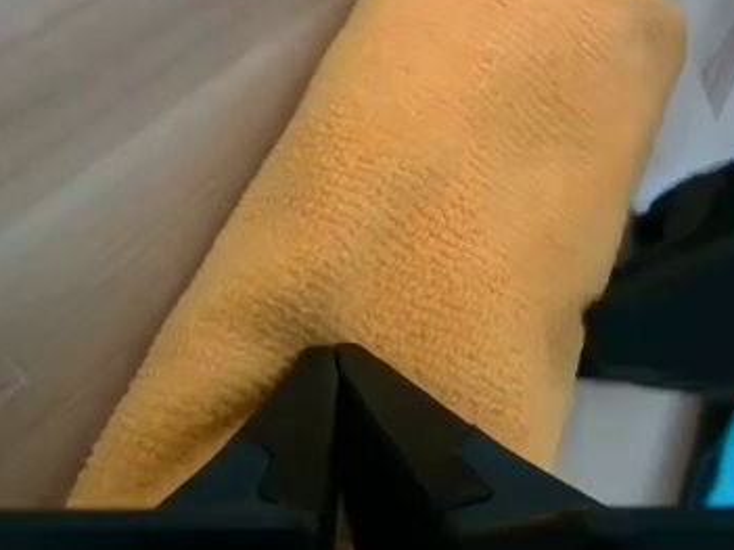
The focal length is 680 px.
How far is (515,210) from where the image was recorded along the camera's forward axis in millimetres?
127

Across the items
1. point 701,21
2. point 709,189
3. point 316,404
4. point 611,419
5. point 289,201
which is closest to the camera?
point 316,404

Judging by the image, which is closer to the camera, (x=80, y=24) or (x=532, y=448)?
(x=80, y=24)

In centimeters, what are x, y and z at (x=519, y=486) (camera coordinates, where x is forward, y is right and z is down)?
(6.5, 1.4, 1.9)

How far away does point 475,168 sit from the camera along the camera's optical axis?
12.3 centimetres

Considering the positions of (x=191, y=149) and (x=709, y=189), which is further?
(x=709, y=189)

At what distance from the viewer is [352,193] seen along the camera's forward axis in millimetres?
112

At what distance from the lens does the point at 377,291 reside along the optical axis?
11.2 centimetres

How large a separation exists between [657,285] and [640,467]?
12.2cm

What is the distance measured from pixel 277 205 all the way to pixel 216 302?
0.019m

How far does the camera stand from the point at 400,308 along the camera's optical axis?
0.372 ft

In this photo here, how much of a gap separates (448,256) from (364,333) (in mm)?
20

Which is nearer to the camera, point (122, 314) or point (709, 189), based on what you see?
point (122, 314)

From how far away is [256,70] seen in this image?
0.123 m

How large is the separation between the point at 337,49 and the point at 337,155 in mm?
28

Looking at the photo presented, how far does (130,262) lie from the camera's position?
0.103 m

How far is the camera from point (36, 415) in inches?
3.58

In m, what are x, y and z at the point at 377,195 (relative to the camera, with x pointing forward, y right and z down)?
(0.114, 0.001, -0.013)

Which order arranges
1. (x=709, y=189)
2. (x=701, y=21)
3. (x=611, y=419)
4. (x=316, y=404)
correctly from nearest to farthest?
(x=316, y=404) < (x=709, y=189) < (x=611, y=419) < (x=701, y=21)

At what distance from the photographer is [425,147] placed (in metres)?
0.119

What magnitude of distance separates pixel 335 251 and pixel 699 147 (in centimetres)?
22.6

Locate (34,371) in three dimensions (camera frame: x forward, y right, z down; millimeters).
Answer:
(91, -47, 14)

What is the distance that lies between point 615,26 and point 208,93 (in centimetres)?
8.4
